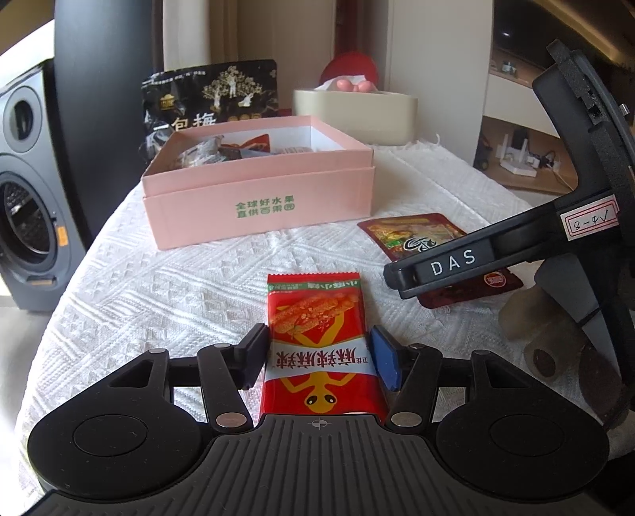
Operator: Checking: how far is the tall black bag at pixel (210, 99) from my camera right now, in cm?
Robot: 41.8 centimeters
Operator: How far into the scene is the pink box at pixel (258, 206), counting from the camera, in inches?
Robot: 9.3 inches
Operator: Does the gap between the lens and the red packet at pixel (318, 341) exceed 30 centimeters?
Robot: Nope
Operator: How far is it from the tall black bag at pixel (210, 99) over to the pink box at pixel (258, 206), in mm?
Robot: 316 millimeters
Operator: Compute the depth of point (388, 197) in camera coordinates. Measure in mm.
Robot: 319 millimeters
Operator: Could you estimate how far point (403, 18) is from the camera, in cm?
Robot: 75.4 centimeters
